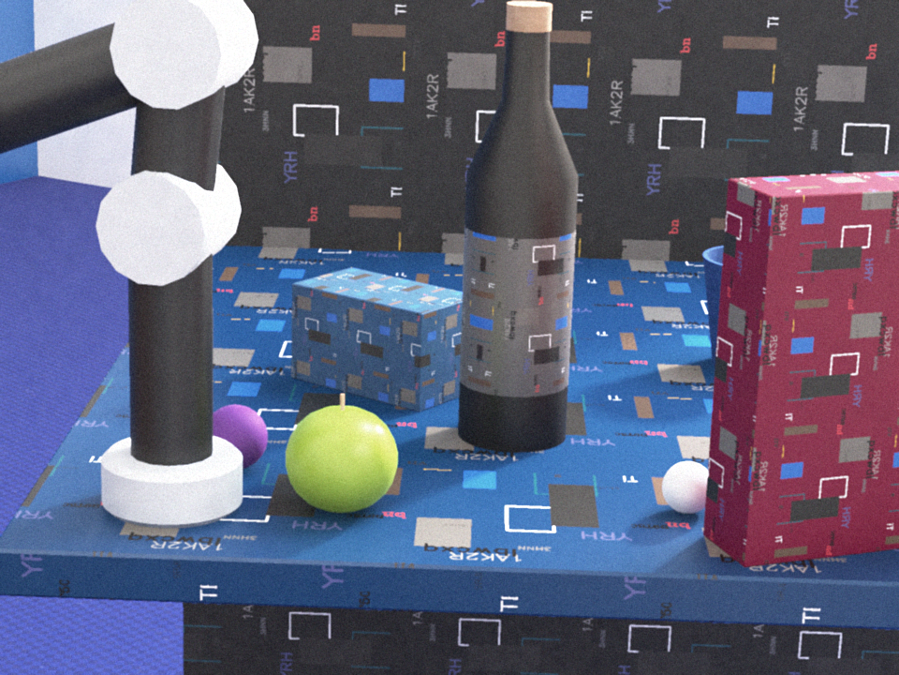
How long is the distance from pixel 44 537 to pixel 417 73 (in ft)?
2.641

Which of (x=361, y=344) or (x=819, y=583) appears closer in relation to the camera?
(x=819, y=583)

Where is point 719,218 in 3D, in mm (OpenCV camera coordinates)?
(260, -114, 1887)

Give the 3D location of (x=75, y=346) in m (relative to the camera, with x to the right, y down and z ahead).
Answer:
(-0.771, 0.018, 4.041)

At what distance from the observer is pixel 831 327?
113.5 cm

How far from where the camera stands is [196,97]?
3.671 feet

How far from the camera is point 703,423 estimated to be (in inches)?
55.92

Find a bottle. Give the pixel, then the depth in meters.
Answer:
(519, 257), 1.308 meters

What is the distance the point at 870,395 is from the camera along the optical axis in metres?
1.157

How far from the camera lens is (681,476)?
122.9 cm

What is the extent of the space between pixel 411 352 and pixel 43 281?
325.5 cm

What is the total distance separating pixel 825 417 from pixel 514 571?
20.3 centimetres

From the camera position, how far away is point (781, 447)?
1.146 meters

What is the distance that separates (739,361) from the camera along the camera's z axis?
1148 mm

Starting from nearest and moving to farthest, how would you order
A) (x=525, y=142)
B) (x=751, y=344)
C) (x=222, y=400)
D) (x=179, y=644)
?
1. (x=751, y=344)
2. (x=525, y=142)
3. (x=222, y=400)
4. (x=179, y=644)

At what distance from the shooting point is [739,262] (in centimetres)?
114.0

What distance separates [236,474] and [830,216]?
392 mm

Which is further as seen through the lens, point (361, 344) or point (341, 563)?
point (361, 344)
